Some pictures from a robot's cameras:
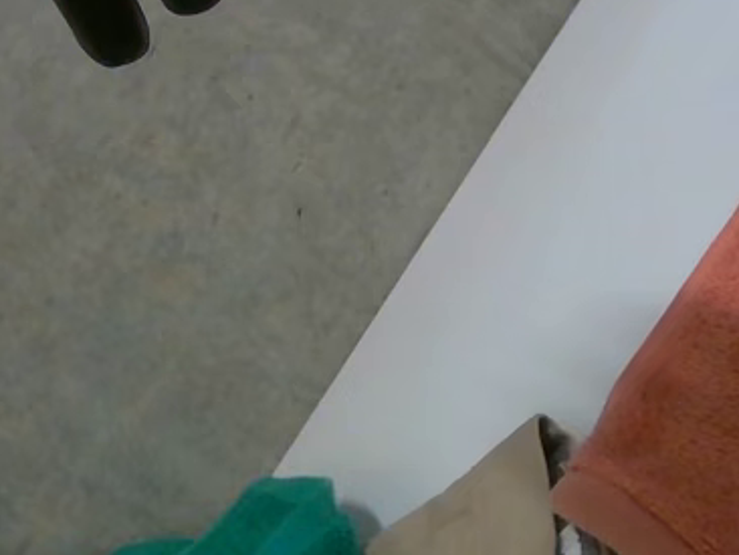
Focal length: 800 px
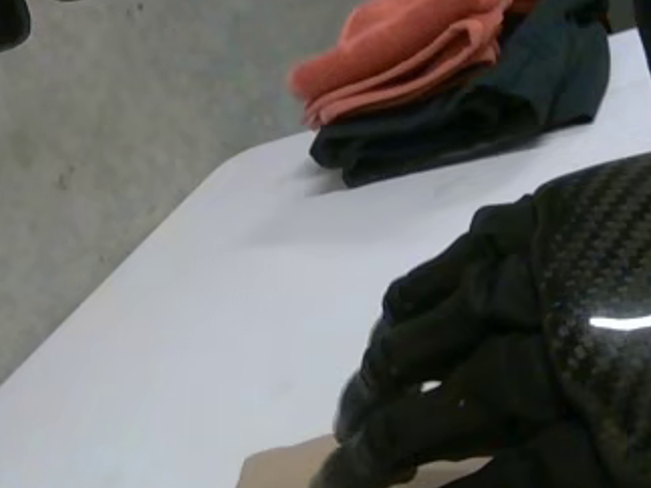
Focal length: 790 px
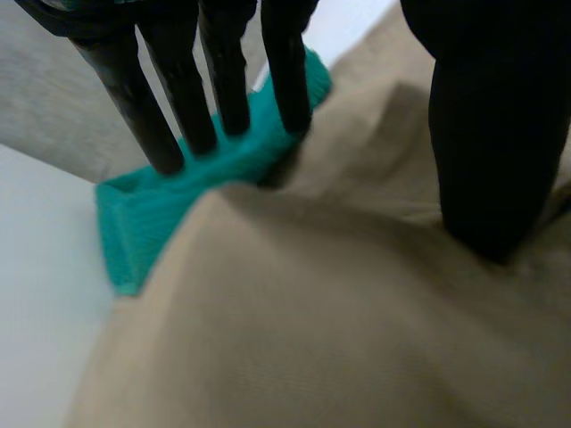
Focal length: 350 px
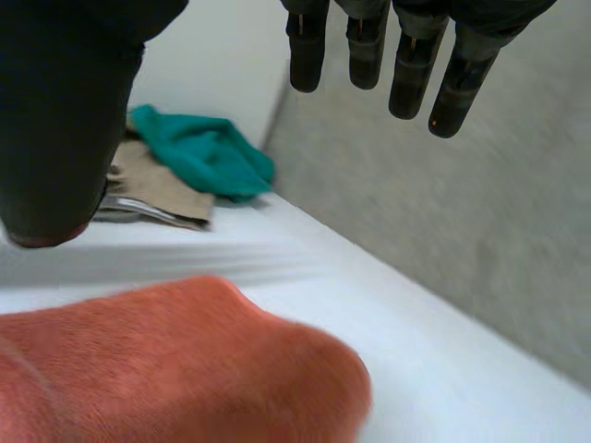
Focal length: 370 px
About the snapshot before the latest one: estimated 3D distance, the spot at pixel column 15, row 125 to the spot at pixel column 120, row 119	129 mm
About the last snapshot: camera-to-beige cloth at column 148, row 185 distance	524 mm
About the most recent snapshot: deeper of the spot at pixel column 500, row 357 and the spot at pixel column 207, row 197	the spot at pixel column 207, row 197
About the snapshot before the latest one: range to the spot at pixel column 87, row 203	435 mm
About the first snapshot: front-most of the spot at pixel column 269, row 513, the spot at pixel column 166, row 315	the spot at pixel column 269, row 513
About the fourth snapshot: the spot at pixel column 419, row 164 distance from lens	685 mm
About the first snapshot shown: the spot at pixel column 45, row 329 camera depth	614 mm
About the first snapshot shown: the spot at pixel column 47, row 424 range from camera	624 mm
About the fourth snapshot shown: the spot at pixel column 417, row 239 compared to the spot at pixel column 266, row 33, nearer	the spot at pixel column 417, row 239
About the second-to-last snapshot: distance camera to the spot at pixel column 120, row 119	507 mm
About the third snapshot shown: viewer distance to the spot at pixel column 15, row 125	461 mm
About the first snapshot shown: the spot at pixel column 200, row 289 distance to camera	634 mm
